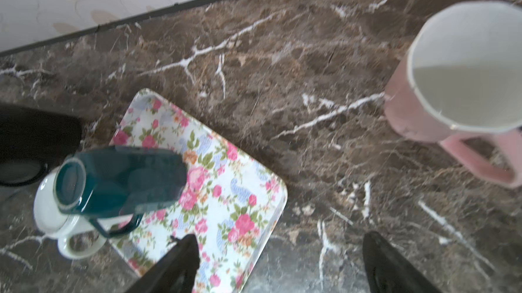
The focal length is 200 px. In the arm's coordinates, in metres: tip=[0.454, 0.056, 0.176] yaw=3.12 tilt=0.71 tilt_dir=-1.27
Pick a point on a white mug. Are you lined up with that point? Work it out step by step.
White mug: at (59, 226)
Where the gripper would land if lowered straight down: (314, 200)
Offset right in the picture ≈ -0.290 m
Offset up in the picture ≈ -0.024 m
Picture right, in the arm's axes = (cos(yaw), sin(yaw)) = (cos(3.12), sin(3.12)) = (-1.000, 0.022)
Picture up, in the arm's axes = (-sin(yaw), cos(yaw)) = (-0.022, -1.000)
Move = offset right × picture right + offset up × picture up = -0.290 × (-1.000, 0.022) + (-0.024) × (-0.022, -1.000) = (0.291, 0.018) m
Goal = tip + move = (0.454, 0.056) + (0.291, 0.018) = (0.745, 0.074) m
Distance to move = √(0.291² + 0.018²) = 0.292 m
Lined up (within 0.02 m)? 0.292 ≥ 0.02, so no
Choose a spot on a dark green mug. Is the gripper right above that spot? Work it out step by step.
Dark green mug: at (112, 181)
Where the gripper would land if lowered straight down: (314, 200)
Offset right in the picture ≈ -0.192 m
Offset up in the picture ≈ 0.025 m
Picture right, in the arm's axes = (cos(yaw), sin(yaw)) = (cos(3.12), sin(3.12)) = (-1.000, 0.022)
Picture up, in the arm's axes = (-sin(yaw), cos(yaw)) = (-0.022, -1.000)
Move = offset right × picture right + offset up × picture up = -0.192 × (-1.000, 0.022) + 0.025 × (-0.022, -1.000) = (0.191, -0.029) m
Goal = tip + move = (0.454, 0.056) + (0.191, -0.029) = (0.645, 0.027) m
Distance to move = √(0.191² + (-0.029)²) = 0.193 m
Lined up (within 0.02 m)? 0.193 ≥ 0.02, so no
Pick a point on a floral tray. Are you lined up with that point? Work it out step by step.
Floral tray: at (228, 208)
Where the gripper would land if lowered straight down: (314, 200)
Offset right in the picture ≈ -0.117 m
Offset up in the picture ≈ -0.012 m
Picture right, in the arm's axes = (cos(yaw), sin(yaw)) = (cos(3.12), sin(3.12)) = (-1.000, 0.022)
Picture up, in the arm's axes = (-sin(yaw), cos(yaw)) = (-0.022, -1.000)
Move = offset right × picture right + offset up × picture up = -0.117 × (-1.000, 0.022) + (-0.012) × (-0.022, -1.000) = (0.117, 0.009) m
Goal = tip + move = (0.454, 0.056) + (0.117, 0.009) = (0.571, 0.065) m
Distance to move = √(0.117² + 0.009²) = 0.117 m
Lined up (within 0.02 m)? 0.117 ≥ 0.02, so no
